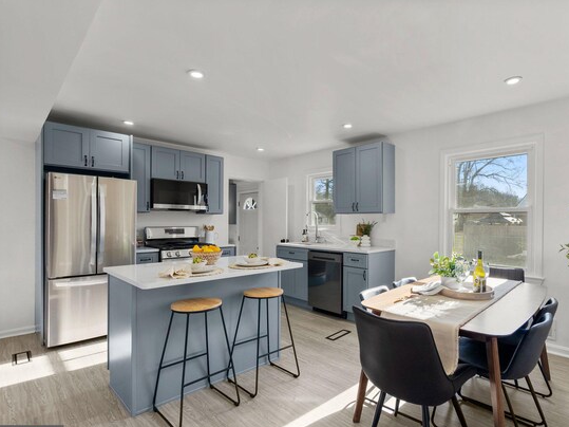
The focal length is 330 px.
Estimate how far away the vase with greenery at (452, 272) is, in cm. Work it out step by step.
Edge pixels: (430, 269), (469, 270)
Actual size ~ 29.4 cm
Size in the image = sqrt((469 - 430)**2 + (270 - 269)**2) = 39 px
Depth = focal length * actual size / size in the image = 330 * 29.4 / 39 = 248.8 cm
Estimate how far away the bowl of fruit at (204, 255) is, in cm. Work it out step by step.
Edge pixels: (190, 253), (221, 253)
Actual size ~ 25.3 cm
Size in the image = 221 - 190 = 31 px
Depth = focal length * actual size / size in the image = 330 * 25.3 / 31 = 269.3 cm
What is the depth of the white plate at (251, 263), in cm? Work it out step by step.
Edge pixels: (235, 263), (269, 262)
Actual size ~ 28.9 cm
Size in the image = sqrt((269 - 235)**2 + (263 - 262)**2) = 34 px
Depth = focal length * actual size / size in the image = 330 * 28.9 / 34 = 280.5 cm
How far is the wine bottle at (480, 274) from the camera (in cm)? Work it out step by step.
Edge pixels: (479, 250), (479, 292)
Actual size ~ 30.1 cm
Size in the image = 292 - 250 = 42 px
Depth = focal length * actual size / size in the image = 330 * 30.1 / 42 = 236.5 cm
